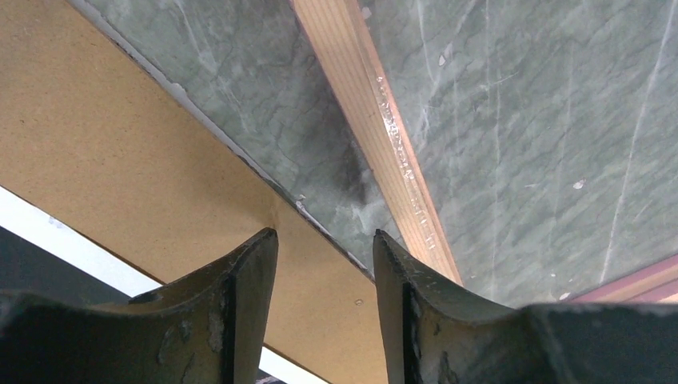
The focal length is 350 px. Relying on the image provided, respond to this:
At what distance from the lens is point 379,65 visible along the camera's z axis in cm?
13.0

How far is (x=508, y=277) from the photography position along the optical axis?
21.2 cm

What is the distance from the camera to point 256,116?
5.22 inches

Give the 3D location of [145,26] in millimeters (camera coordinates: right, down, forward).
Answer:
(-62, -54, 111)

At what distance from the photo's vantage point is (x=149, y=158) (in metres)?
0.129

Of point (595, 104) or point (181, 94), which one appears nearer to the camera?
point (181, 94)

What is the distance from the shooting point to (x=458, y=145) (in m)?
0.155

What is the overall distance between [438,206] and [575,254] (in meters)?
0.109

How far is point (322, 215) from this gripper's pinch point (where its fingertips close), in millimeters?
15

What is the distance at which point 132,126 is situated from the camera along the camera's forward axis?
0.400 ft

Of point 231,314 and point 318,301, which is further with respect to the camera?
point 318,301

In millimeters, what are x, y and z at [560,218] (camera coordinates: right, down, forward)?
(125, 14, 193)

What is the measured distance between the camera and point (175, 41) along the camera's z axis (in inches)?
4.51

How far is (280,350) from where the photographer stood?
0.204 metres

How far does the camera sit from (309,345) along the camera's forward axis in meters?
0.206

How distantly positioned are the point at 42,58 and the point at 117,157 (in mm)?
37

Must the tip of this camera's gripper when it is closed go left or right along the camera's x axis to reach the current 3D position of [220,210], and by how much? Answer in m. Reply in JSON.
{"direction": "left", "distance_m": 0.044}

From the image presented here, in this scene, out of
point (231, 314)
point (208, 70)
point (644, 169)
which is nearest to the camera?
point (231, 314)

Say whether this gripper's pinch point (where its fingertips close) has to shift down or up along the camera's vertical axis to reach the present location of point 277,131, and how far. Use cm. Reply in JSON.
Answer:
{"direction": "up", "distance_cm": 4.2}

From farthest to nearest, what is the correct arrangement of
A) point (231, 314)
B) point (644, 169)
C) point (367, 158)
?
point (644, 169) → point (367, 158) → point (231, 314)

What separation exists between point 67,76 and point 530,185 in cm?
20.0

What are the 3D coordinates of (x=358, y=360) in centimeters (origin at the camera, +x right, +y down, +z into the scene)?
(1.3, 10.8, 22.3)

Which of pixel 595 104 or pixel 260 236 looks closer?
pixel 260 236

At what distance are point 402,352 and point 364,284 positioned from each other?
0.106m

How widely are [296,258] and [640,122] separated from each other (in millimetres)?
181

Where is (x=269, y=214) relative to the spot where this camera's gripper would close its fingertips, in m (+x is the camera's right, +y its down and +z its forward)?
(-0.024, -0.009, 0.004)
